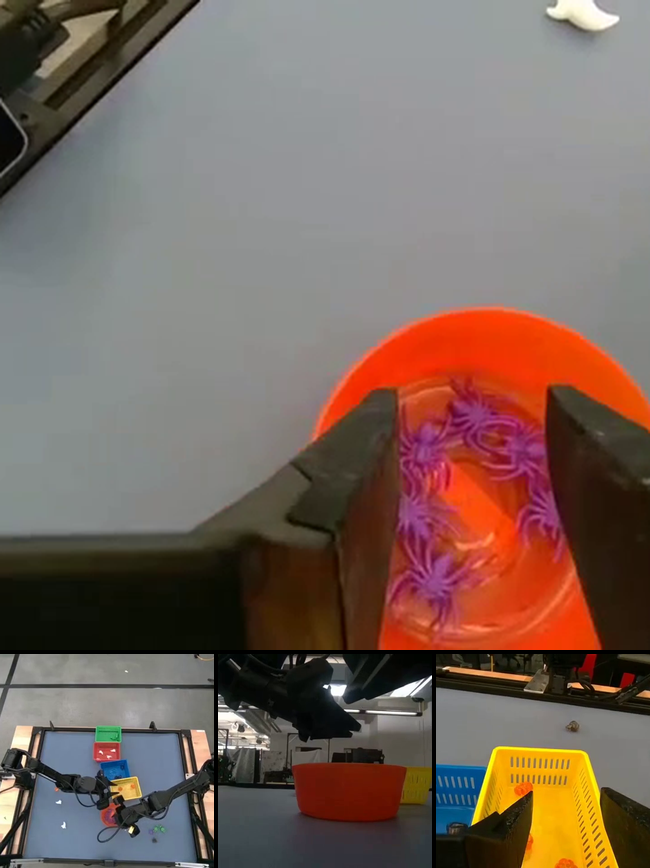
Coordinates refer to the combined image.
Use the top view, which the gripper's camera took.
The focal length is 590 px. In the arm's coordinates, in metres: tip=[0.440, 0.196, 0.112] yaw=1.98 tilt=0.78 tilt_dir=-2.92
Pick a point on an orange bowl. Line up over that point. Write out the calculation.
Orange bowl: at (379, 368)
Spot straight below the gripper: (385, 496)
Offset right in the image ≈ -0.008 m
Offset up in the image ≈ 0.035 m
Image right, in the arm's axes = (cos(yaw), sin(yaw)) = (cos(1.98), sin(1.98)) = (-0.398, 0.917)
Image up, in the arm's axes = (-sin(yaw), cos(yaw)) = (-0.917, -0.398)
Move = offset right * image right + offset up * image up = -0.008 * (-0.398, 0.917) + 0.035 * (-0.917, -0.398) = (-0.029, -0.021) m
New position = tip + move = (0.440, 0.196) + (-0.029, -0.021) = (0.411, 0.175) m
Distance to move = sqrt((-0.029)^2 + (-0.021)^2) = 0.036 m
Lined up before the move (within 0.02 m)? 0.036 >= 0.02, so no
